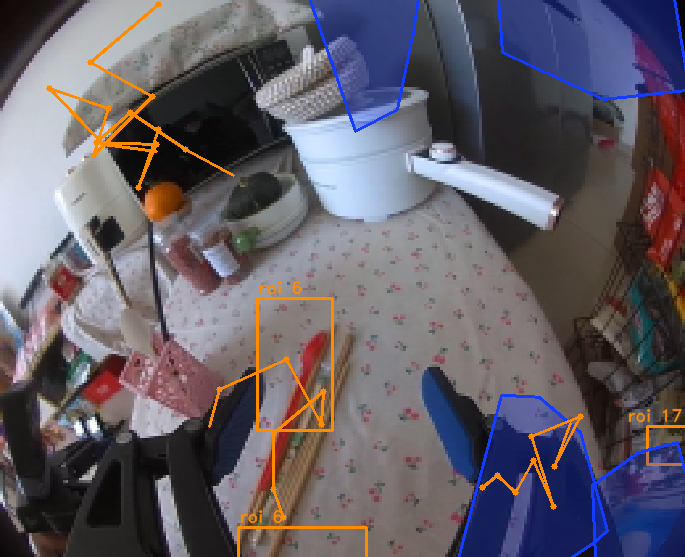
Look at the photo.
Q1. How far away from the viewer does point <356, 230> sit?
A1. 406mm

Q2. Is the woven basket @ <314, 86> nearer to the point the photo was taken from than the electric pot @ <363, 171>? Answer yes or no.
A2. Yes

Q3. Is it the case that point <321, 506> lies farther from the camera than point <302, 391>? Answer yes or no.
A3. No

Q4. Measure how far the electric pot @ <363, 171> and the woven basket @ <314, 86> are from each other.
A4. 138mm

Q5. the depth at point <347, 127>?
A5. 276mm

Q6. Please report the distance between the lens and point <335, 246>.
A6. 396mm

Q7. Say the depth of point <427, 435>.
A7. 202mm

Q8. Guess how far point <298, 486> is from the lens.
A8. 196mm

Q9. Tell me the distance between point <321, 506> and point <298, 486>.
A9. 29mm

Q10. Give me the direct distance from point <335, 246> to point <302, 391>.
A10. 226mm

